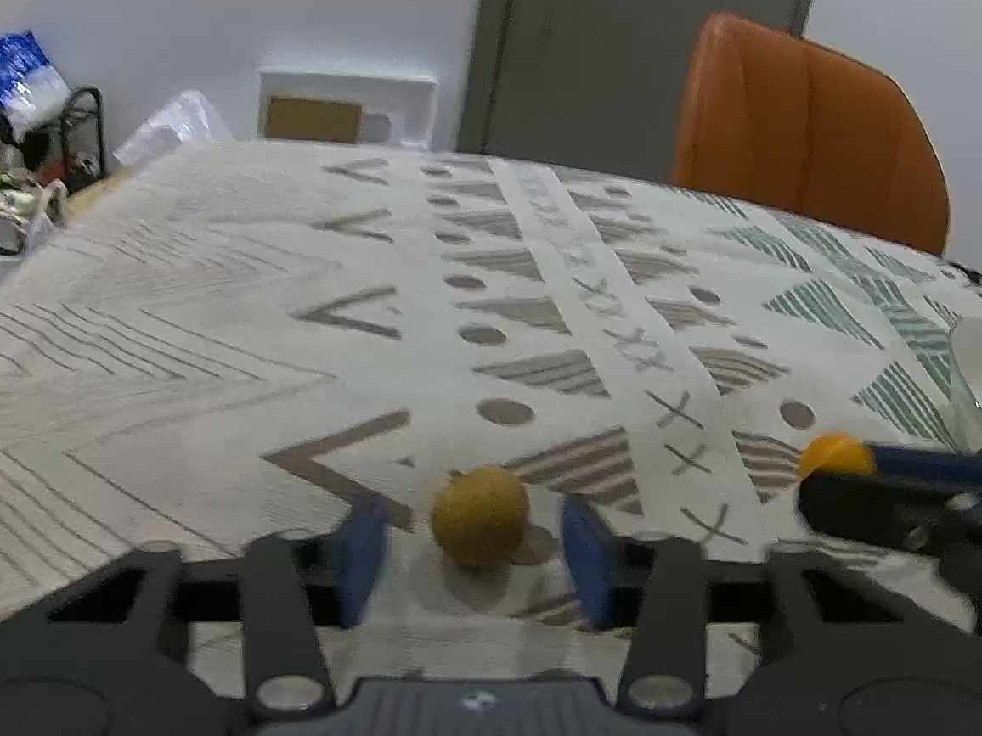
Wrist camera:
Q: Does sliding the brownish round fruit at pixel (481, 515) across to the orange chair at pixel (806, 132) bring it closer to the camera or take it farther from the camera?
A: farther
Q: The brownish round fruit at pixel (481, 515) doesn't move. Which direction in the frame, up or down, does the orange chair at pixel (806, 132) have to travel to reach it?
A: down
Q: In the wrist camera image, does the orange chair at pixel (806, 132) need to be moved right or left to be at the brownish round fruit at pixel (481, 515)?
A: left
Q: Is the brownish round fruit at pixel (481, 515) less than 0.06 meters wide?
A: yes
